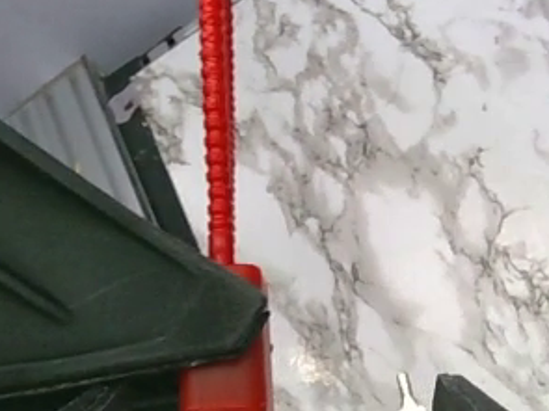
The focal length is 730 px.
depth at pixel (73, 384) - 13.8 centimetres.
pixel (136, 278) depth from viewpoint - 14.1 centimetres.
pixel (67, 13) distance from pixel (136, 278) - 58.5 centimetres.
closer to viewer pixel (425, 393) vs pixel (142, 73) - Pixel (425, 393).
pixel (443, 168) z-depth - 52.2 centimetres.
